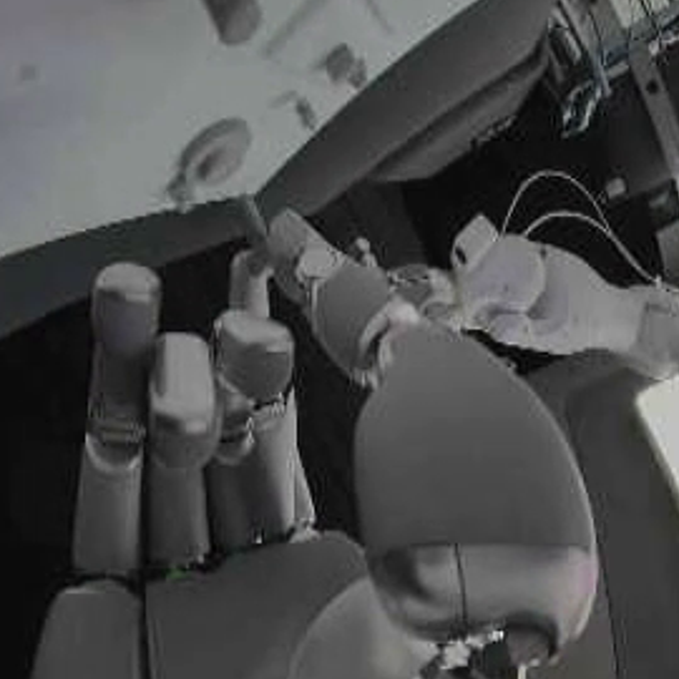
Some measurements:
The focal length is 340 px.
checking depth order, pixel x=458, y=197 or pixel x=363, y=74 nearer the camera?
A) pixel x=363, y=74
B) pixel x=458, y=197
A) pixel x=363, y=74

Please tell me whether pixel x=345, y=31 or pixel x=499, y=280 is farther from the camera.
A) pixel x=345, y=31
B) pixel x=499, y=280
B) pixel x=499, y=280

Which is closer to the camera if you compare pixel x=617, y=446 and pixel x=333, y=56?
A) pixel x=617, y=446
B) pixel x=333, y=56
B) pixel x=333, y=56

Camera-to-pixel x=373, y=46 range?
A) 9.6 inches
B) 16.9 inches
A) 9.6 inches

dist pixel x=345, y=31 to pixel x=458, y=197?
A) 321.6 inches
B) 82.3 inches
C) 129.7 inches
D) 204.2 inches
C) 129.7 inches

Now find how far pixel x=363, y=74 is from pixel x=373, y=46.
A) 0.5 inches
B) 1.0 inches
B) 1.0 inches

